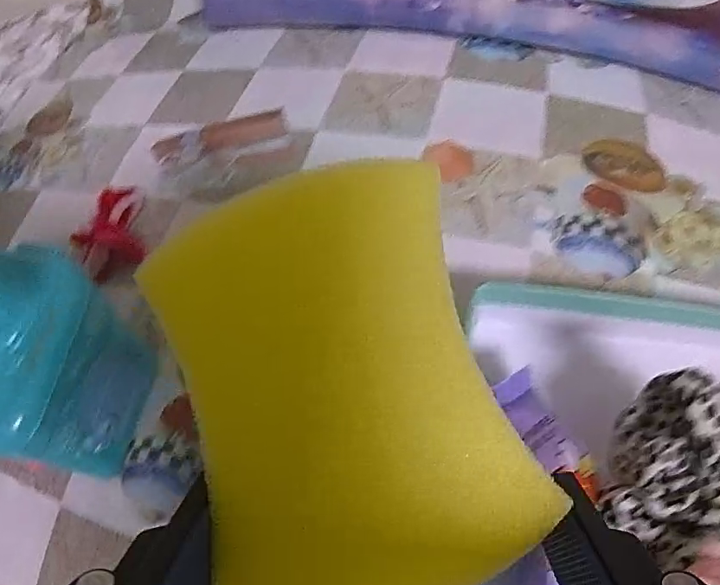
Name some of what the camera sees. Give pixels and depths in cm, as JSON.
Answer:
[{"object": "sponge", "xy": [347, 410], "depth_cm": 9.5}, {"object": "box", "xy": [633, 302], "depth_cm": 20.5}]

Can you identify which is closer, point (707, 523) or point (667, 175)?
point (707, 523)

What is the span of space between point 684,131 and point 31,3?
28.29 inches

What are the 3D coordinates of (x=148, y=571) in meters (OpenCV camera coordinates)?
(-0.036, 0.046, 0.075)

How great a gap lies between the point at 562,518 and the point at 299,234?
0.257 ft

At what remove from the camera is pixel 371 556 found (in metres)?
0.09

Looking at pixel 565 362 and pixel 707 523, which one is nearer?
pixel 707 523

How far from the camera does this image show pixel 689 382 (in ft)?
0.48

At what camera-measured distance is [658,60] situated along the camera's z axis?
305 millimetres

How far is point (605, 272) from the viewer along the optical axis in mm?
244

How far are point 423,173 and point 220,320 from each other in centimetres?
5.5

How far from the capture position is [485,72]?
32.4 cm

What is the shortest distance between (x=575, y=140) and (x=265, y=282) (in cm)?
24.7

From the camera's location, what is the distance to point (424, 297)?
10.4 cm

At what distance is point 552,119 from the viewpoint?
29.6cm

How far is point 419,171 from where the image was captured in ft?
0.38

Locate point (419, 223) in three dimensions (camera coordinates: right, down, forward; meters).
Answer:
(0.012, -0.014, 0.110)

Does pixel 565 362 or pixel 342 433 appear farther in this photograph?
pixel 565 362
